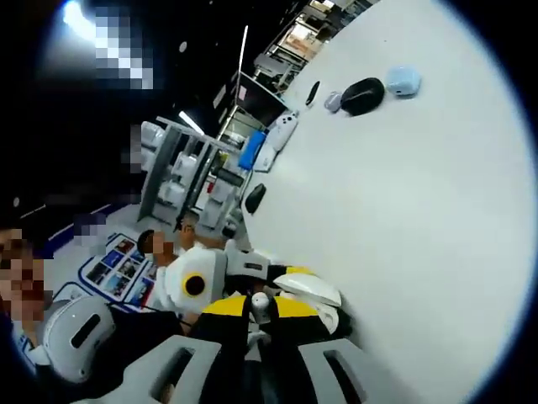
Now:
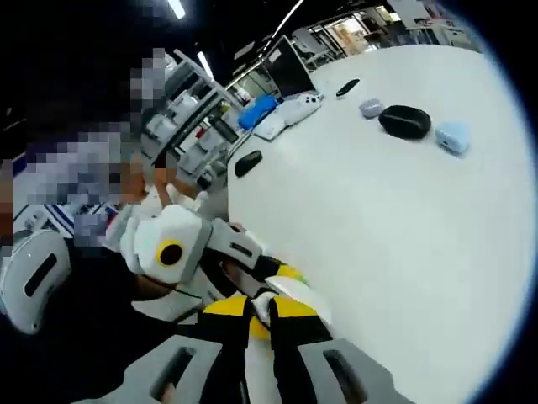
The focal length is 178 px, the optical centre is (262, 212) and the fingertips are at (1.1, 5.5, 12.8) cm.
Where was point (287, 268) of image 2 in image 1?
[295, 268]
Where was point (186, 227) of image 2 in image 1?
[203, 260]
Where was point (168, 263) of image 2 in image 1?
[195, 293]
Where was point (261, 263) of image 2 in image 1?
[271, 272]
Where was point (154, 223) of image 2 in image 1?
[177, 264]
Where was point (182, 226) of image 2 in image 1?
[200, 260]
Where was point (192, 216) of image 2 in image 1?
[207, 251]
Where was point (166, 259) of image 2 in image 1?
[192, 290]
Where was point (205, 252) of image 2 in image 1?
[227, 280]
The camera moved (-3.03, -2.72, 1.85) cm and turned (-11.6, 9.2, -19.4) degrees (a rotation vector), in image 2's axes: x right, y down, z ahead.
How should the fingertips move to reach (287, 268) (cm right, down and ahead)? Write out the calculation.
Match in image 1: (295, 268)
Lens distortion: small
Without the rotation = (295, 268) rotated by (11.6, -9.2, 19.4) degrees = (252, 233)
Parallax in x = 252 − 287 = -35 px
Pixels from centre = 252 − 262 = -10 px
Depth = (focal length × move right − pixels from centre × move ahead) / parallax = (178 × (-3.03) − (-10) × 1.85) / (-35) = (-539.34 − (-18.5)) / (-35) = -520.84 / (-35) = 14.9 cm
Right of the camera ≈ 2.2 cm
Down from the camera ≈ 4.8 cm
From the fingertips = (right, down, depth) − fingertips = (2.2, 4.8, 14.9) − (1.1, 5.5, 12.8) = (1.1, -0.7, 2.1) cm
Is that point where the fingertips would close? no
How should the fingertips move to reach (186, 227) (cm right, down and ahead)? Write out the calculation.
Match in image 1: (203, 260)
Lens distortion: small
Without the rotation = (203, 260) rotated by (11.6, -9.2, 19.4) degrees = (164, 197)
Parallax in y = 197 − 227 = -30 px
Pixels from centre = 197 − 212 = -15 px
Depth = (focal length × move down − pixels from centre × move ahead) / parallax = (178 × (-2.72) − (-15) × 1.85) / (-30) = (-484.16 − (-27.75)) / (-30) = -456.41 / (-30) = 15.2 cm
Right of the camera ≈ -7.0 cm
Down from the camera ≈ 1.4 cm
From the fingertips = (right, down, depth) − fingertips = (-7.0, 1.4, 15.2) − (1.1, 5.5, 12.8) = (-8.1, -4.1, 2.4) cm
Is that point where the fingertips would close? no
